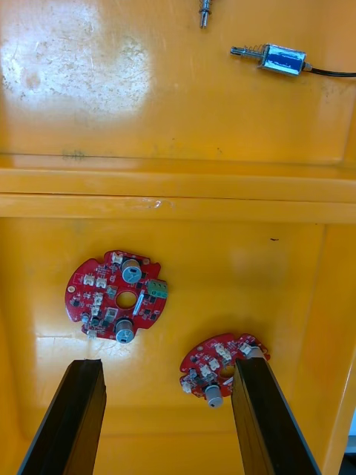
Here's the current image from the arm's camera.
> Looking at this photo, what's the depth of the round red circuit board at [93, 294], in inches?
Roughly 10.2 in from the viewpoint.
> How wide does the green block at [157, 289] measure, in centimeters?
The green block at [157, 289]: about 1.8 cm.
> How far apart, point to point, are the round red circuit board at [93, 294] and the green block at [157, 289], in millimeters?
Just about 57 mm.
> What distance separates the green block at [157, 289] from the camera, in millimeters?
It's roughly 263 mm from the lens.
